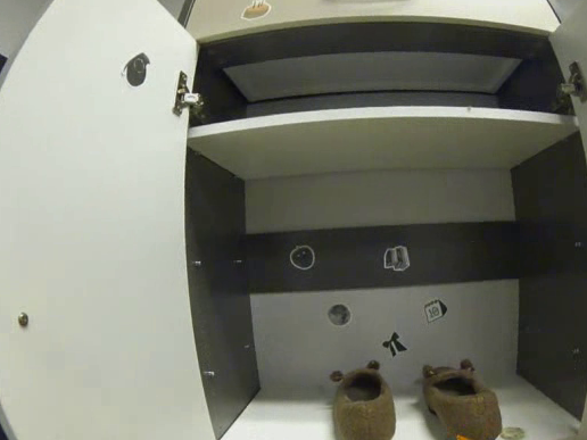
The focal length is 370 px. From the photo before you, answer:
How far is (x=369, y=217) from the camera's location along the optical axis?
0.64m

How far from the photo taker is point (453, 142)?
18.28 inches

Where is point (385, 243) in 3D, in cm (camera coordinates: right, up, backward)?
(16.1, -4.6, -62.7)

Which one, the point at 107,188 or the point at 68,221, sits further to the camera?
the point at 107,188

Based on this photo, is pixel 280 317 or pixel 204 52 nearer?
pixel 204 52

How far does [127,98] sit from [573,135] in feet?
1.64

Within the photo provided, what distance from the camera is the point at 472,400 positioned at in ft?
1.01

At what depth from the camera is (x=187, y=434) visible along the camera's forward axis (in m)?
0.31

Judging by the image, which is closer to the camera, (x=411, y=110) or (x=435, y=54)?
(x=411, y=110)

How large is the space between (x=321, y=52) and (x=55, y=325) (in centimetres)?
49.6

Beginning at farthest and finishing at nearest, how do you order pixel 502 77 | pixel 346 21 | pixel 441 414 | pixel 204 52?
1. pixel 502 77
2. pixel 204 52
3. pixel 346 21
4. pixel 441 414

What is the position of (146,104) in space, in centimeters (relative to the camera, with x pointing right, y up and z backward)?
(-14.8, 13.3, -32.5)

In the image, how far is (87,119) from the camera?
0.24 metres

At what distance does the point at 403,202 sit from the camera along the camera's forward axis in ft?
2.08

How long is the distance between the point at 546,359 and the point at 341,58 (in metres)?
0.62

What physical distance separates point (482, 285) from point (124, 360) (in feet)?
1.92

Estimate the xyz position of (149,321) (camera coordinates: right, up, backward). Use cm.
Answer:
(-13.5, -9.8, -30.3)

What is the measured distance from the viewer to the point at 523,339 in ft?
1.69

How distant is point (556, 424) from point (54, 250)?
57.9cm

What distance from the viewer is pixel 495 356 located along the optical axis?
1.819 feet

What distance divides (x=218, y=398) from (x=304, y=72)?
0.59 metres

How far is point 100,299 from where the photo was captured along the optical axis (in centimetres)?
24.3

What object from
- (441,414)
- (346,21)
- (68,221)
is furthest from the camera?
(346,21)
